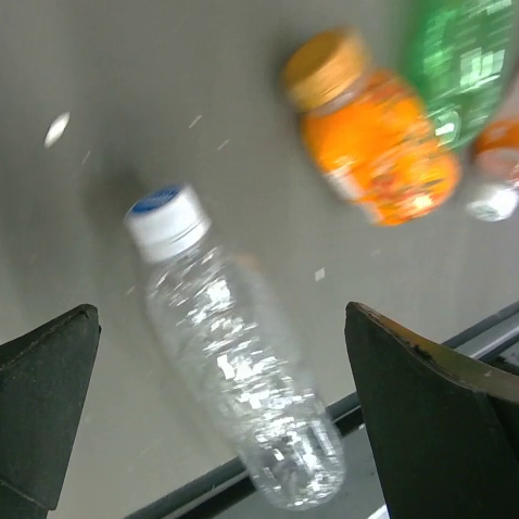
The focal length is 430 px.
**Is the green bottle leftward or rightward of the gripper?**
right

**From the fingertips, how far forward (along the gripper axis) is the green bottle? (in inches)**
7.4 in

